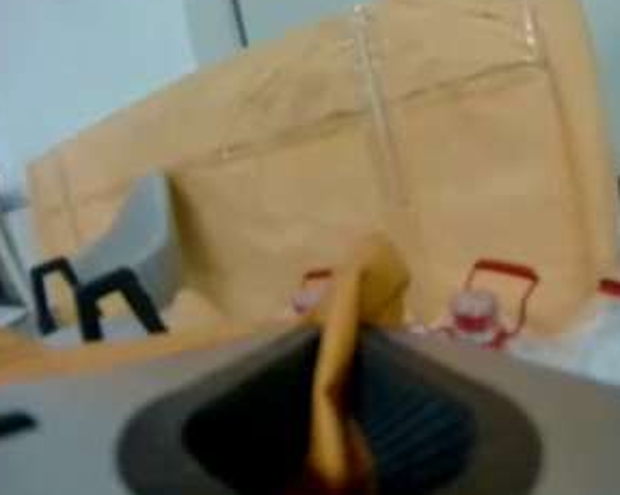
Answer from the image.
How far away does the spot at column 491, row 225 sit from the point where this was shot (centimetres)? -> 54.5 cm
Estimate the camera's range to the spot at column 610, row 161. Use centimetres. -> 41.1 cm
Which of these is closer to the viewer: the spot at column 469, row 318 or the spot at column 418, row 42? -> The spot at column 469, row 318
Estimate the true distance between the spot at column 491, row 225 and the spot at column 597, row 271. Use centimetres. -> 21.9 cm
